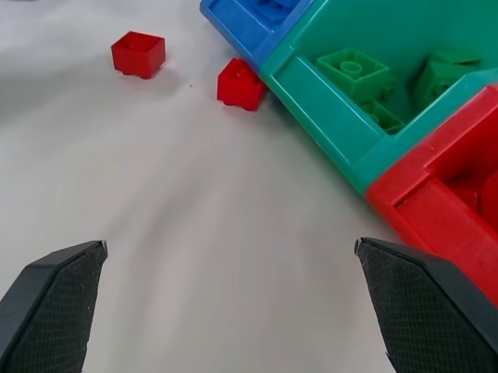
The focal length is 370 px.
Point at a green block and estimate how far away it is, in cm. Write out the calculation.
Location: (360, 76)
Edge pixels: (322, 57), (381, 90)
Span in pixels = sqrt((381 - 322)^2 + (90 - 57)^2) = 68 px
True span: about 4.3 cm
Distance = focal length * true span / span in pixels = 370 * 4.3 / 68 = 23.4 cm
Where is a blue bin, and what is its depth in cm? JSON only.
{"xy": [255, 25], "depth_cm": 25.6}
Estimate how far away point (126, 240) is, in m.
0.184
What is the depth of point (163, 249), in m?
0.182
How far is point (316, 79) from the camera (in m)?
0.212
